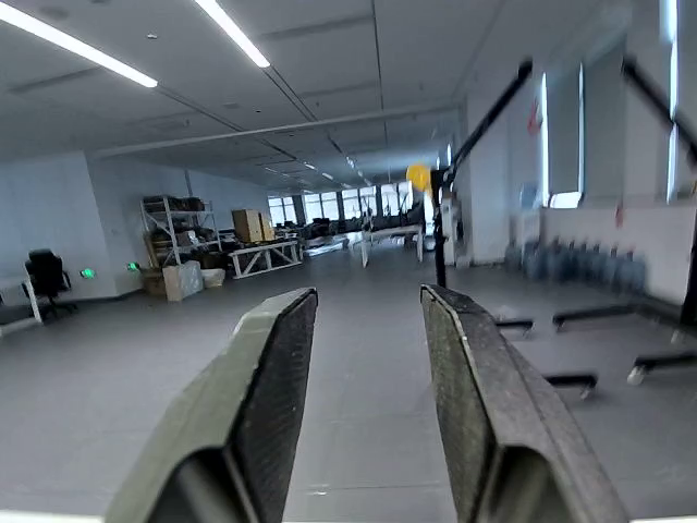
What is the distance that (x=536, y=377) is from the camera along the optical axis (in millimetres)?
60

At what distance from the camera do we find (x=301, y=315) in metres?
0.081

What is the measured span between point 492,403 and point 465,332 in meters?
0.015

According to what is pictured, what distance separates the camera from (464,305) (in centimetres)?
7.6

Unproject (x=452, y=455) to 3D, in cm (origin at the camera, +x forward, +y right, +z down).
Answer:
(7.0, 1.9, 3.7)

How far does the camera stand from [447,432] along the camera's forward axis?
0.240 feet

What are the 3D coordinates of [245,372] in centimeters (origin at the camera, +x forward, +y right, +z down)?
(6.1, -2.1, 1.7)

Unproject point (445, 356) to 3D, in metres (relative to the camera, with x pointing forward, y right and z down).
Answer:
(0.074, 0.019, 0.018)

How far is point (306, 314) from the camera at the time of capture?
0.282ft

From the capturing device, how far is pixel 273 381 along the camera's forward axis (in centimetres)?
6.5

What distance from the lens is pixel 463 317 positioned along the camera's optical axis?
72 millimetres

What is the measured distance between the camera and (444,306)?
78 mm

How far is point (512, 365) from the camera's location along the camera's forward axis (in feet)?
0.202
